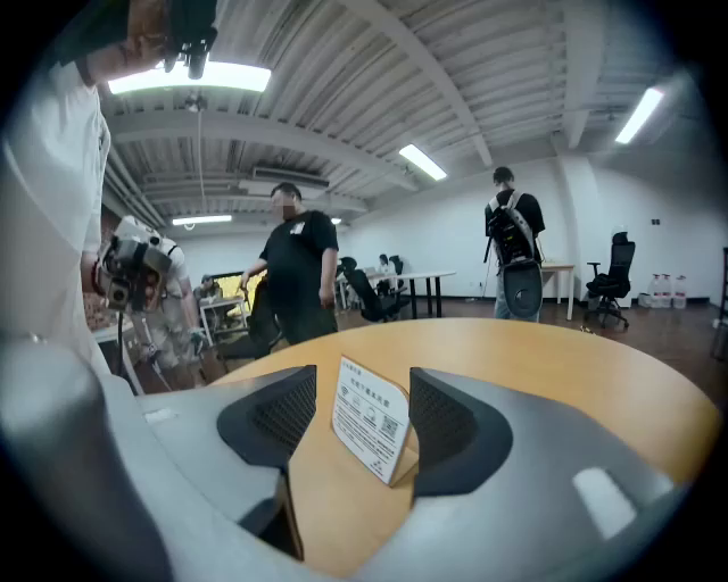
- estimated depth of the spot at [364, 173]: 332.2 cm
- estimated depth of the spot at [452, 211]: 331.3 cm
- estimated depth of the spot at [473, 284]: 327.2 cm
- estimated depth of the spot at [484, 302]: 301.0 cm
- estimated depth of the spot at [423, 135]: 219.0 cm
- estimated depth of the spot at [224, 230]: 356.7 cm
